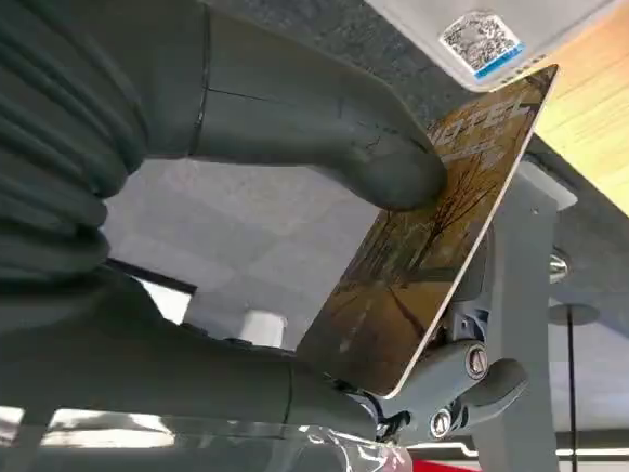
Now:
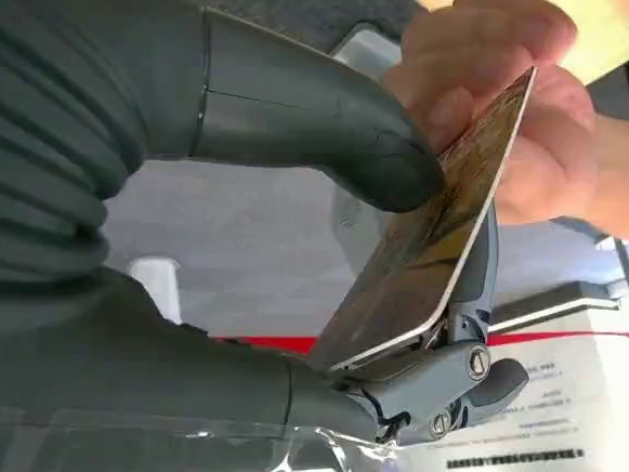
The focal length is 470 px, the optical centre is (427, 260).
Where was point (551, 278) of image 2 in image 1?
out of view
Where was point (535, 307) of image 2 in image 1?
[628, 443]
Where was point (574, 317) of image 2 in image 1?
out of view
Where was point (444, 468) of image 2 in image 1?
out of view
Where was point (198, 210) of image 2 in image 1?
[320, 282]
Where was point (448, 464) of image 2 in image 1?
out of view
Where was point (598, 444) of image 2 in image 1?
out of view
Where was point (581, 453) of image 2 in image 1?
out of view
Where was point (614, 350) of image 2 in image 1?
out of view
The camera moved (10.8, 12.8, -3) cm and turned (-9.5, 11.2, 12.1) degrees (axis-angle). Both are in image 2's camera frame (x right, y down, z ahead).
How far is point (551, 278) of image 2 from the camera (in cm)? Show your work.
Match in image 1: out of view, so can't triangulate
Depth by eye ≈ 488.8 cm
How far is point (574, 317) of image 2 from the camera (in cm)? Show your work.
Match in image 1: out of view, so can't triangulate
Depth by eye ≈ 523.9 cm
